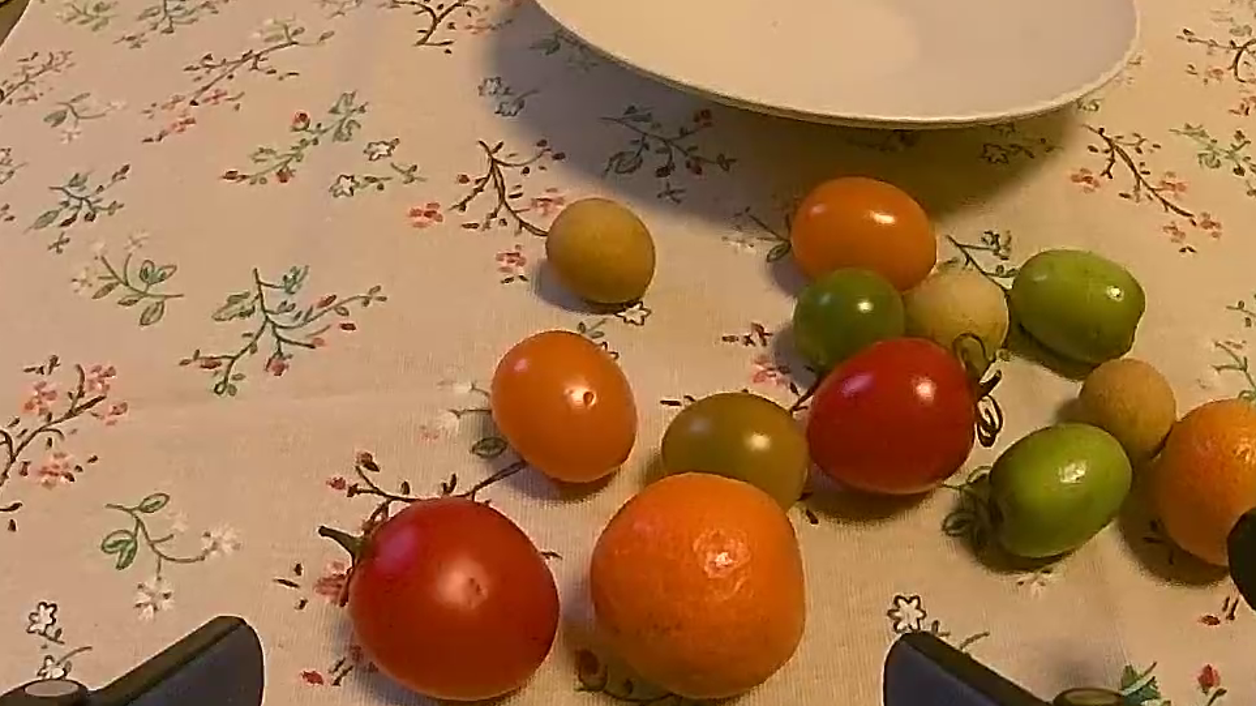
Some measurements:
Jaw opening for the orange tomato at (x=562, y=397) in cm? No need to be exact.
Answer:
The real width of the orange tomato at (x=562, y=397) is roughly 3 centimetres.
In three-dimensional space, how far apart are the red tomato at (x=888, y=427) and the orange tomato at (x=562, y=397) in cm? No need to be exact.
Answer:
A string stretched from the red tomato at (x=888, y=427) to the orange tomato at (x=562, y=397) would measure 7 centimetres.
